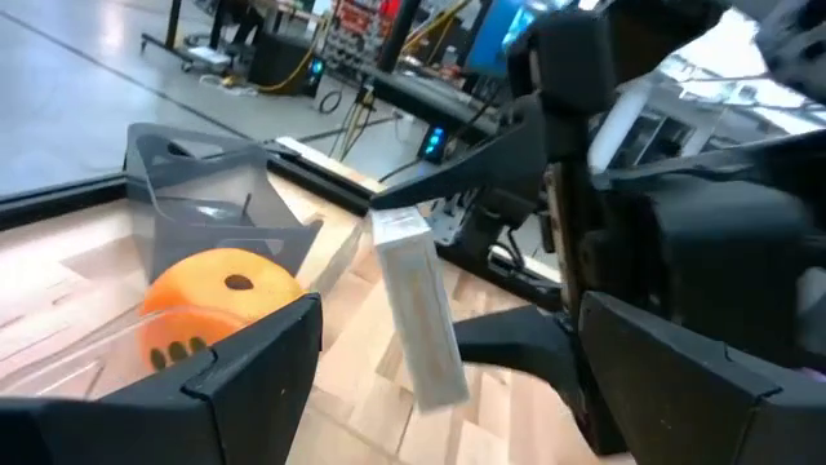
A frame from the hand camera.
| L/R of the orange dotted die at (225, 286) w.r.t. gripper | left |
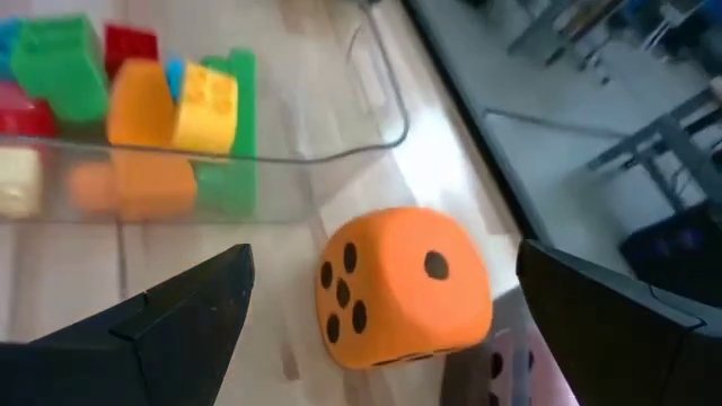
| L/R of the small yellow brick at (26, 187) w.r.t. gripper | left |
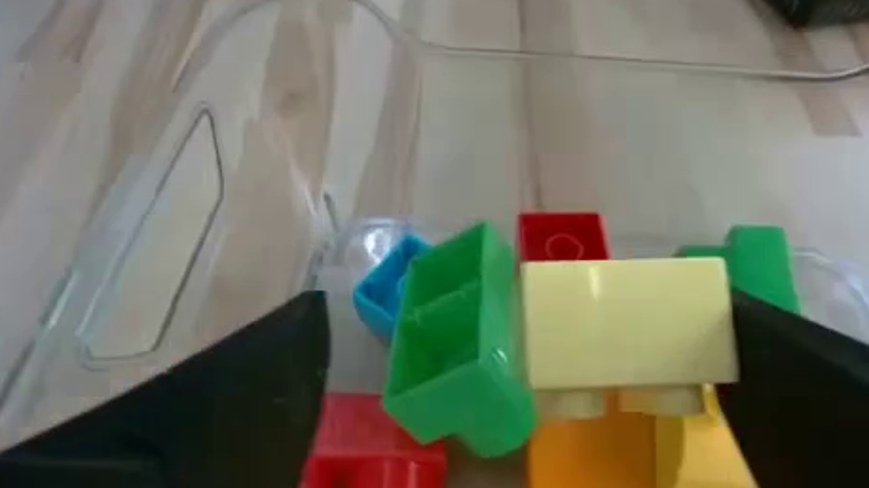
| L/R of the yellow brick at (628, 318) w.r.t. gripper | right |
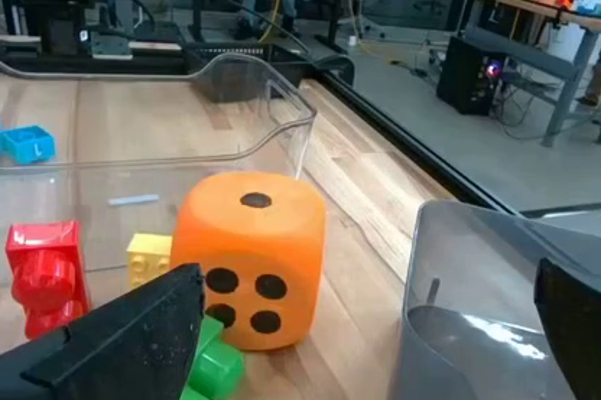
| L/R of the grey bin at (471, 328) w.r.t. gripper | right |
